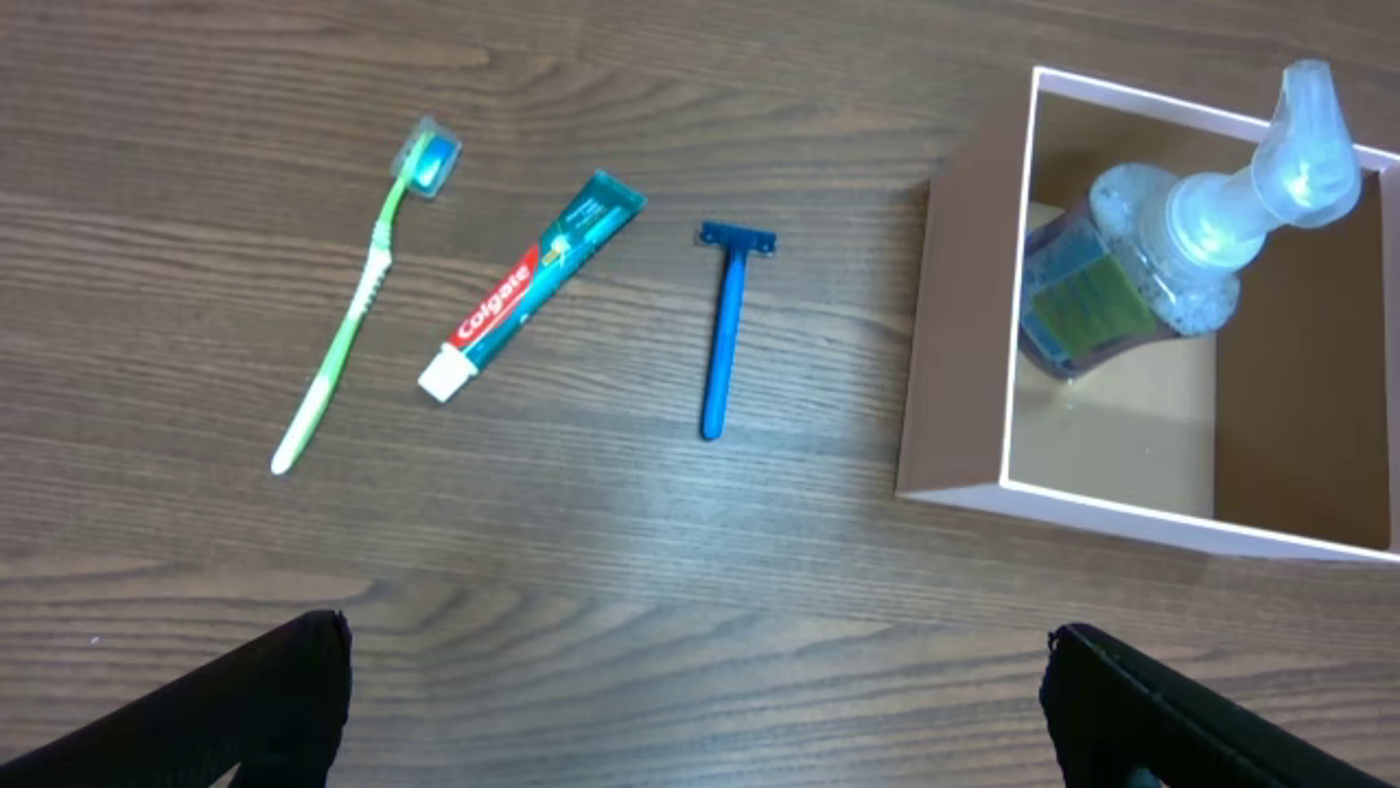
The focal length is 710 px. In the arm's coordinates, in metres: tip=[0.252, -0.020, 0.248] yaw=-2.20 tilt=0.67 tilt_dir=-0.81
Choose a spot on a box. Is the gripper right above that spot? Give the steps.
Box: pixel (1212, 447)
Where the gripper would land: (624, 568)
Gap right in the image ≈ 0.329 m
Gap up in the image ≈ 0.068 m
Image right, in the arm's axes = (cos(yaw), sin(yaw)) = (cos(-2.20), sin(-2.20)) = (-0.589, -0.808)
Image up, in the arm's axes = (-sin(yaw), cos(yaw)) = (0.808, -0.589)
Move = gap right × image right + gap up × image up = 0.329 × (-0.589, -0.808) + 0.068 × (0.808, -0.589) = (-0.139, -0.306) m
Target = tip + move = (0.252, -0.020) + (-0.139, -0.306) = (0.113, -0.326) m
Length of the move = √((-0.139)² + (-0.306)²) = 0.336 m
Lined up (within 0.02 m)? 0.336 ≥ 0.02, so no
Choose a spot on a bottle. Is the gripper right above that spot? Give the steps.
Bottle: pixel (1129, 283)
Where the gripper would land: (624, 568)
Gap right in the image ≈ 0.205 m
Gap up in the image ≈ 0.122 m
Image right, in the arm's axes = (cos(yaw), sin(yaw)) = (cos(-2.20), sin(-2.20)) = (-0.589, -0.808)
Image up, in the arm's axes = (-sin(yaw), cos(yaw)) = (0.808, -0.589)
Move = gap right × image right + gap up × image up = 0.205 × (-0.589, -0.808) + 0.122 × (0.808, -0.589) = (-0.022, -0.237) m
Target = tip + move = (0.252, -0.020) + (-0.022, -0.237) = (0.230, -0.257) m
Length of the move = √((-0.022)² + (-0.237)²) = 0.238 m
Lined up (within 0.02 m)? 0.238 ≥ 0.02, so no
